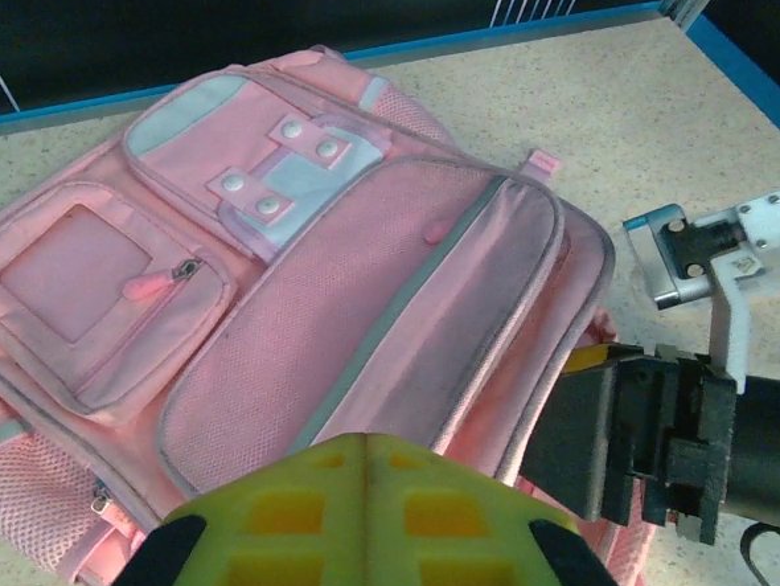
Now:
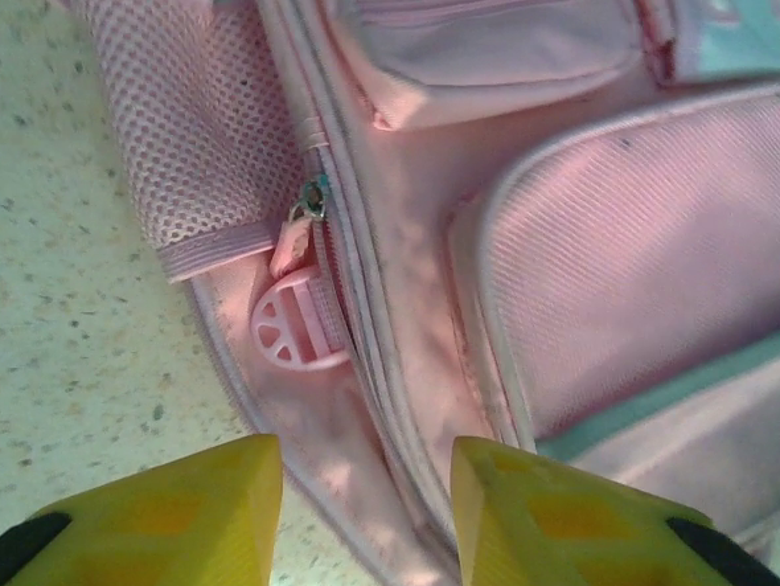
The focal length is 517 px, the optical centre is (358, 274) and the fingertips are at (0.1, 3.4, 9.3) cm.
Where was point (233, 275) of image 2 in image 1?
[104, 557]
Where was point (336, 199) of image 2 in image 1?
[110, 484]
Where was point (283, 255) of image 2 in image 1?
[119, 527]
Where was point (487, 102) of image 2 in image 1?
[155, 380]
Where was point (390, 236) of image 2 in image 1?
[143, 478]
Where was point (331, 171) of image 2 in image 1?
[98, 473]
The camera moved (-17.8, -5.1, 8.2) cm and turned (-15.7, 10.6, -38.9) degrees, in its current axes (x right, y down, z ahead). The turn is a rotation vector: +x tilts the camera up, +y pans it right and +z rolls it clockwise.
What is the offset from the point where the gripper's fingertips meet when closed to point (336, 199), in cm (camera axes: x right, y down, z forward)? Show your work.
In image 1: (110, 484)
Lens distortion: small
Without the rotation = (110, 484) rotated by (15.7, -10.6, 38.9) degrees = (-47, 108)
Shift in x = -47 - 336 = -383 px
Pixels from centre = -47 - 358 = -405 px
Depth = (focal length * move right - pixels from centre * move ahead) / shift = (517 * (-17.8) - (-405) * 8.2) / (-383) = (-9202.6 - (-3321)) / (-383) = -5881.6 / (-383) = 15.4 cm
Right of the camera = (x - centre x) * depth / focal length = (336 - 358) * 15.4 / 517 = -0.7 cm
Down from the camera = (y - centre y) * depth / focal length = (199 - 274) * 15.4 / 517 = -2.2 cm
Offset = (right, down, depth) - fingertips = (-0.7, -2.2, 15.4) - (0.1, 3.4, 9.3) = (-0.8, -5.6, 6.1) cm
Between the fingers? no
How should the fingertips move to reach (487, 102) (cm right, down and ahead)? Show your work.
In image 1: (155, 380)
Lens distortion: small
Without the rotation = (155, 380) rotated by (15.7, -10.6, 38.9) degrees = (60, 47)
Shift in x = 60 - 487 = -427 px
Pixels from centre = 60 - 358 = -298 px
Depth = (focal length * move right - pixels from centre * move ahead) / shift = (517 * (-17.8) - (-298) * 8.2) / (-427) = (-9202.6 - (-2443.6)) / (-427) = -6759 / (-427) = 15.8 cm
Right of the camera = (x - centre x) * depth / focal length = (487 - 358) * 15.8 / 517 = 3.9 cm
Down from the camera = (y - centre y) * depth / focal length = (102 - 274) * 15.8 / 517 = -5.3 cm
Offset = (right, down, depth) - fingertips = (3.9, -5.3, 15.8) - (0.1, 3.4, 9.3) = (3.8, -8.7, 6.5) cm
Between the fingers? no
